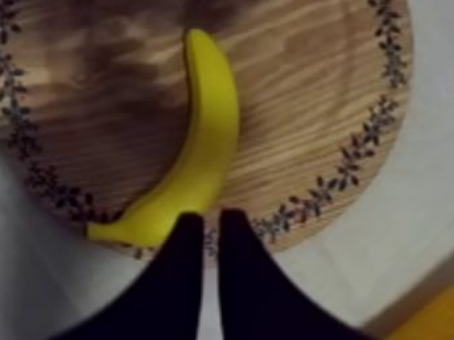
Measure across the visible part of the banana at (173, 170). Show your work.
Actual size ≈ 12.2 cm
Edges: (136, 244), (228, 64)
Apparent size = √((228 − 136)² + (244 − 64)²) = 202 px
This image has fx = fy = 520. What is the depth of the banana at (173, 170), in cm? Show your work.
Depth = focal length × actual size ÷ apparent size = 520 × 12.2 ÷ 202 = 31.4 cm
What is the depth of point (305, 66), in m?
0.350
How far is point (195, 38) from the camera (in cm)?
31.5
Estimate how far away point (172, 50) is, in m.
0.332
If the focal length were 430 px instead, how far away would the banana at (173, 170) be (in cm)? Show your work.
Depth = focal length × actual size ÷ apparent size = 430 × 12.2 ÷ 202 = 26.0 cm
